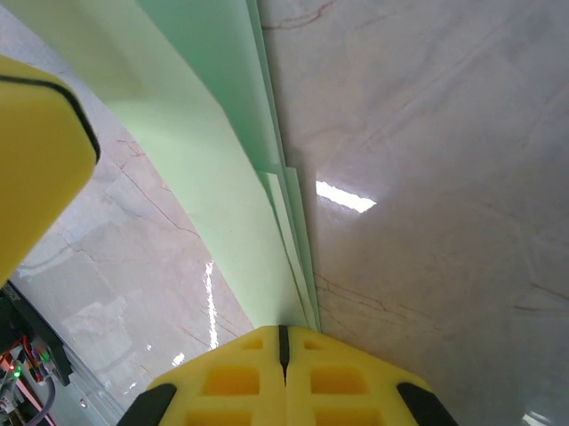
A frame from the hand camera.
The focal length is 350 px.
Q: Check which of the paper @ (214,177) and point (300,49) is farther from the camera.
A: The paper @ (214,177), by depth.
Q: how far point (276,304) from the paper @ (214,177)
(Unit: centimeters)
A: The distance is about 3.5 centimeters.
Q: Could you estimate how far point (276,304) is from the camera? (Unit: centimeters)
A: 8.7 centimeters or so.
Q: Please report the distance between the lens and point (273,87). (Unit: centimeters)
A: Estimated at 6.7 centimeters.
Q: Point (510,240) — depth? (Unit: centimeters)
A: That's 5.1 centimeters.
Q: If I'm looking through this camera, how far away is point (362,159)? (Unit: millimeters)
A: It's 61 millimeters away.
